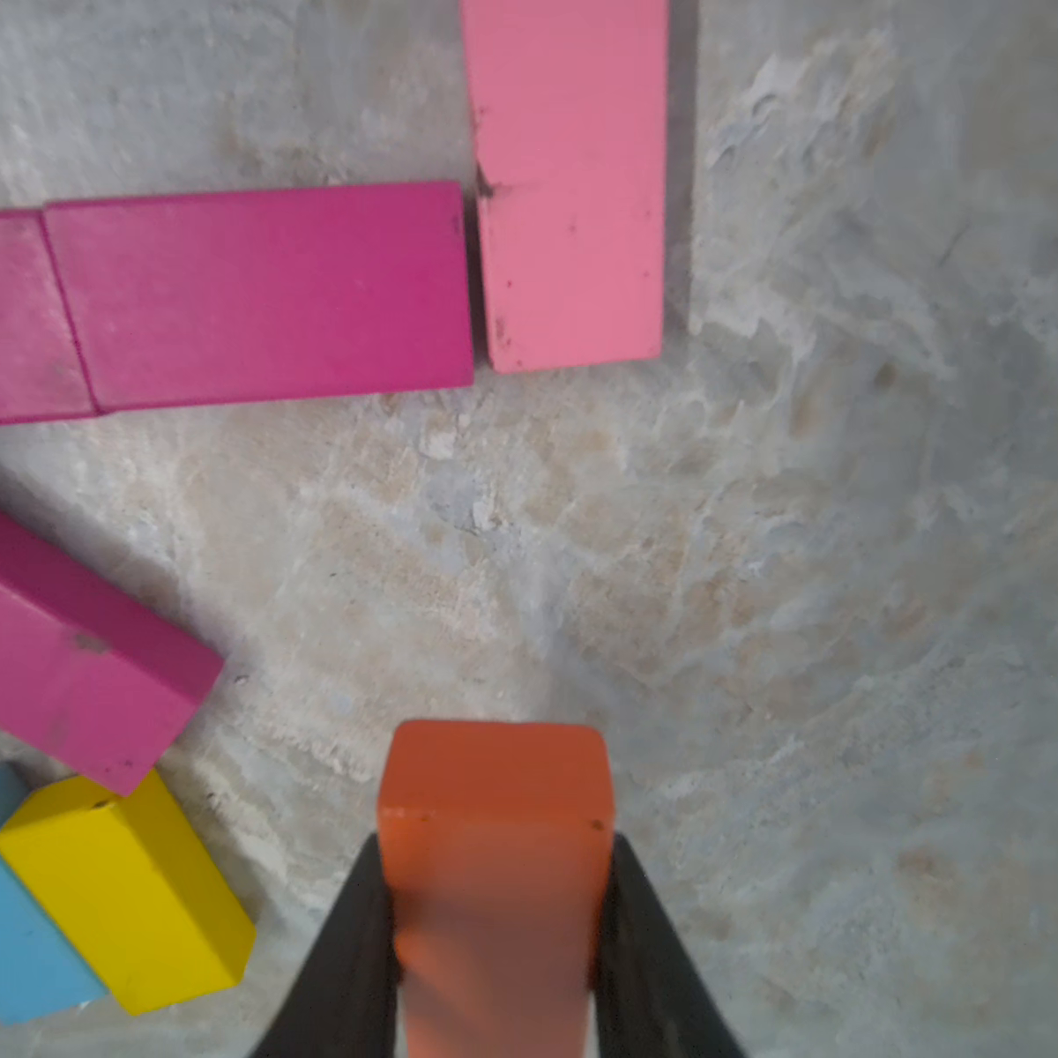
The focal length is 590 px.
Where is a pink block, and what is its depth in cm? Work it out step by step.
Pixel: (569, 184)
Endpoints: (484, 186), (665, 186)
Apparent span = 665 − 484 = 181 px
True span ≈ 2.9 cm
Depth = focal length × true span ÷ apparent span = 590 × 2.9 ÷ 181 = 9.5 cm
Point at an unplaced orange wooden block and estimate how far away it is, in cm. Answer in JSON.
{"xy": [495, 779], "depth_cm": 7.6}
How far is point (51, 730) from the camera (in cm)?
12.0
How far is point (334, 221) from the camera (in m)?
0.093
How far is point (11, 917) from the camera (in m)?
0.138
